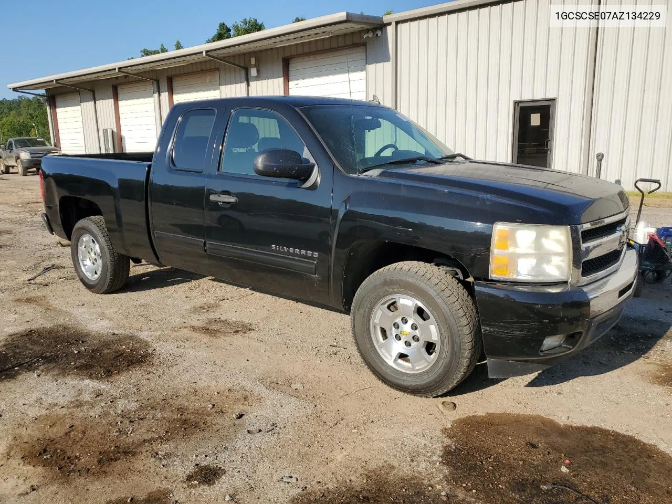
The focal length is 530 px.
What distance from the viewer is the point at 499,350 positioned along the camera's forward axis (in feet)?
10.0

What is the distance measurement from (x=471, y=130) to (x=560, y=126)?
2175 mm

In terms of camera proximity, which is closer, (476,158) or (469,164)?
(469,164)

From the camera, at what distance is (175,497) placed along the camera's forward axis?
2471 mm

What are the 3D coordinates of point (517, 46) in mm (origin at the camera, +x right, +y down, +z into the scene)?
(4253, -4806, 12414)

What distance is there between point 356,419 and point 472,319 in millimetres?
903

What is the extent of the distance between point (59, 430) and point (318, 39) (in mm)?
14780

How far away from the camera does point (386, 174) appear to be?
11.7ft

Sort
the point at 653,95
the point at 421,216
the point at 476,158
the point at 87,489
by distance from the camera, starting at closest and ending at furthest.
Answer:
the point at 87,489, the point at 421,216, the point at 653,95, the point at 476,158

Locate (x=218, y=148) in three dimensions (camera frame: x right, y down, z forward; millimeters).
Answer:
(-976, -859, 4398)

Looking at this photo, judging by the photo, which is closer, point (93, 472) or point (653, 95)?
point (93, 472)

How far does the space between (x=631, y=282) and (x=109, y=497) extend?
3.33m

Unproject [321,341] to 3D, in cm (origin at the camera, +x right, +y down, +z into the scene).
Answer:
(-12, 74, 439)

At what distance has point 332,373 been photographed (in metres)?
3.79

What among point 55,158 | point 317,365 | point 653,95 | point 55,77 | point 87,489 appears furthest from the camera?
point 55,77

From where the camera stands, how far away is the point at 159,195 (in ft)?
15.6

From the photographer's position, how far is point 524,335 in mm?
2961

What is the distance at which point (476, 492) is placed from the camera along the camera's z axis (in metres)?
2.46

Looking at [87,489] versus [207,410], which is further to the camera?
[207,410]

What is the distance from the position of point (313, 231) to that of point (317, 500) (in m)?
1.84

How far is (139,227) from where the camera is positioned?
502 cm

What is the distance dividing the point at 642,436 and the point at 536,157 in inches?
433

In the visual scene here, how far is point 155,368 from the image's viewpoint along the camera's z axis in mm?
3902
